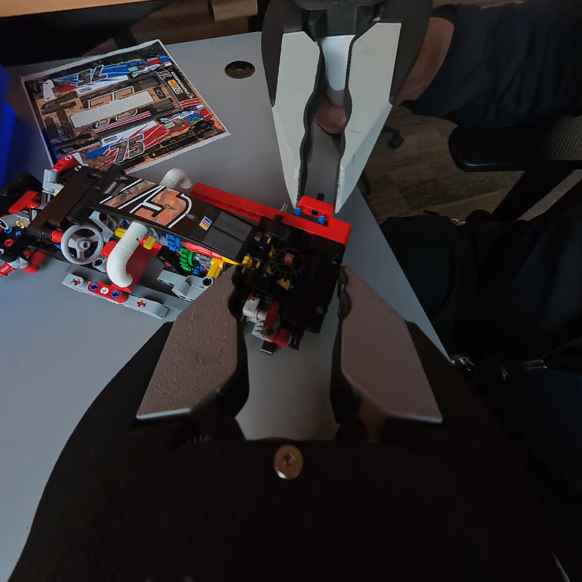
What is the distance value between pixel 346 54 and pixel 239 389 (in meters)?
0.21

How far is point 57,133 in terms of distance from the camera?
0.792 ft

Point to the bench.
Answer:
(78, 362)

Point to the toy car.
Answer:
(151,233)

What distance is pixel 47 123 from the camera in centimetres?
24.6

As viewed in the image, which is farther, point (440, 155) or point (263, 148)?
point (440, 155)

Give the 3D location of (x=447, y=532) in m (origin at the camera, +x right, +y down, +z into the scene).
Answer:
(0.026, 0.041, 0.041)

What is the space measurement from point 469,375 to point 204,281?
292 millimetres

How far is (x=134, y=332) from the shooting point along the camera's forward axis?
16.9 cm

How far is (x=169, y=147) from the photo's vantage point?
0.24 metres

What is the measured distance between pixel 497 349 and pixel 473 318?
4.4cm

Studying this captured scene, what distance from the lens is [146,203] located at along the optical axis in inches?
5.29

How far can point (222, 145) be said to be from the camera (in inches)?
9.42

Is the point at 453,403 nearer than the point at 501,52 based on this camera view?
Yes

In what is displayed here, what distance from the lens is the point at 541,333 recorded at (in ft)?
0.67

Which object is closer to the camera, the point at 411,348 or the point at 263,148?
the point at 411,348

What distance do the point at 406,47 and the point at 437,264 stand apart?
9.41 inches

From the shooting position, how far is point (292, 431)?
14.8 cm

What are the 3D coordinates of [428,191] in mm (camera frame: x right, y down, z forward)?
(624, -452, 1109)
